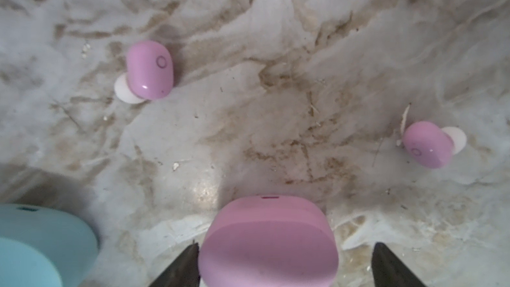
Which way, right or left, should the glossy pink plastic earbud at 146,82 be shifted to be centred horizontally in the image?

Right.

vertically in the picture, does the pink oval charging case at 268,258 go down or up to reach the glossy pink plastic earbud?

Up.

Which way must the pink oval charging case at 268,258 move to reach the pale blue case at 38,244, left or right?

Left.

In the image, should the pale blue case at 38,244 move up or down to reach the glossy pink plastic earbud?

Up.

